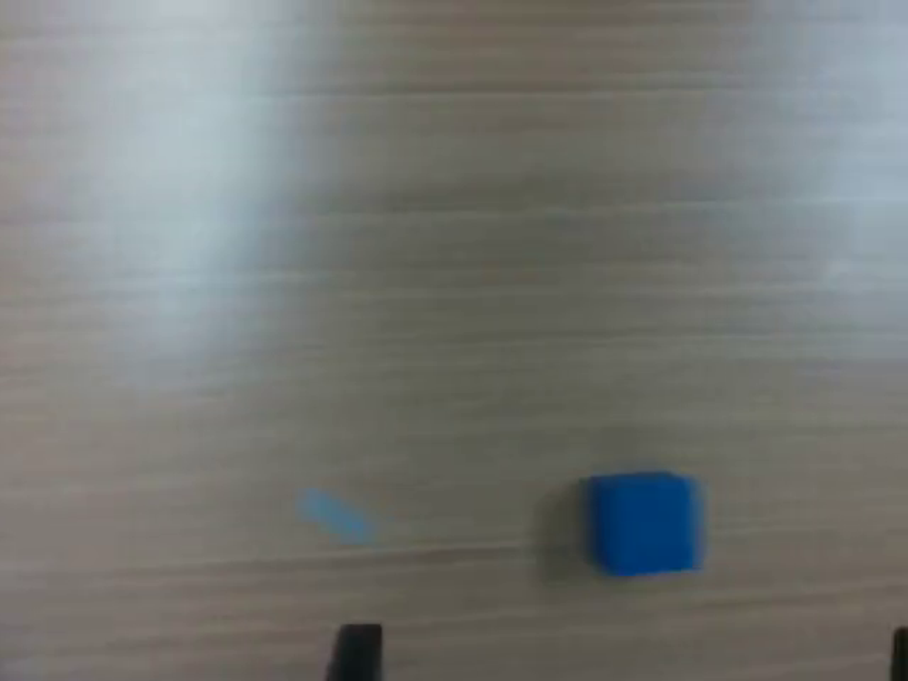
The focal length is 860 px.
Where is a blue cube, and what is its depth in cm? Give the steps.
Position in the image: (644, 528)
Endpoints: (589, 524), (700, 524)
Apparent size = 700 - 589 = 111 px
True size ≈ 3.2 cm
Distance = focal length * true size / apparent size = 860 * 3.2 / 111 = 24.8 cm
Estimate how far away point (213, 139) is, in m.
0.268
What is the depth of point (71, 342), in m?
0.263
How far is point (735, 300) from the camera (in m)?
0.276
